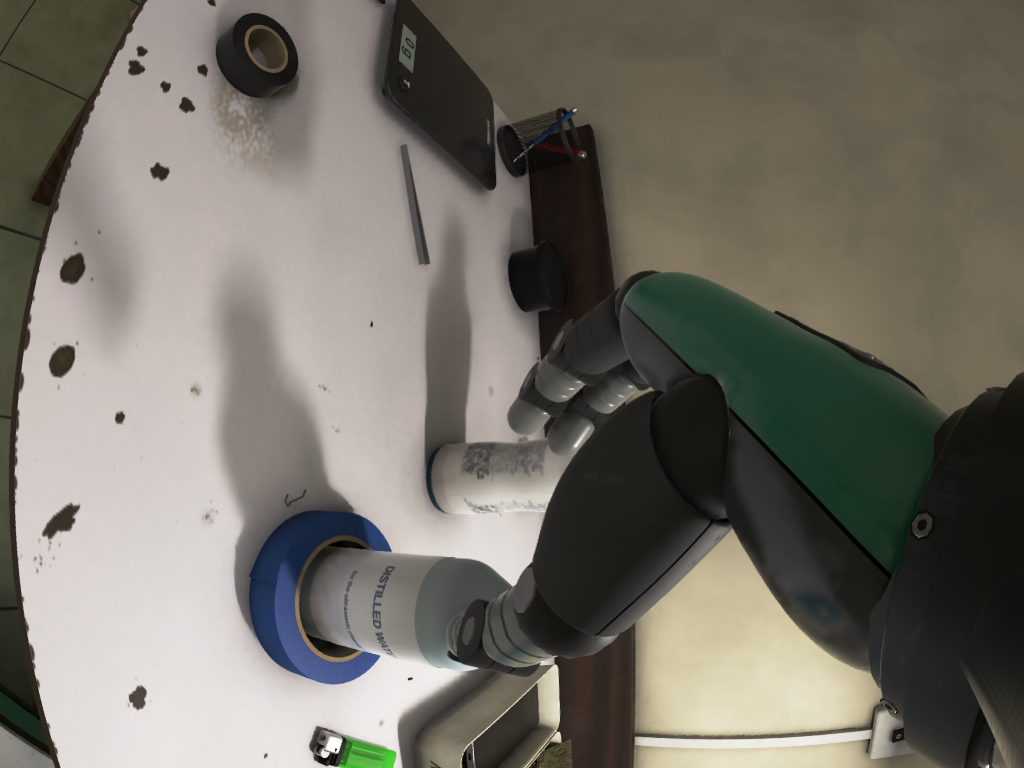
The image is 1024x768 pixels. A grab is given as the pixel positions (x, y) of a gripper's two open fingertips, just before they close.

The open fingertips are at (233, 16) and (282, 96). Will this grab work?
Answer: Yes

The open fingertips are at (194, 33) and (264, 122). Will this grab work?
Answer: No

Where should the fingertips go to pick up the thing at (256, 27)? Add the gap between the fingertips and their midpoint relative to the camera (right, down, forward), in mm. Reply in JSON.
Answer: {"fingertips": [[221, 16], [285, 100]], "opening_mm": 83, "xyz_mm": [-180, -226, 268]}

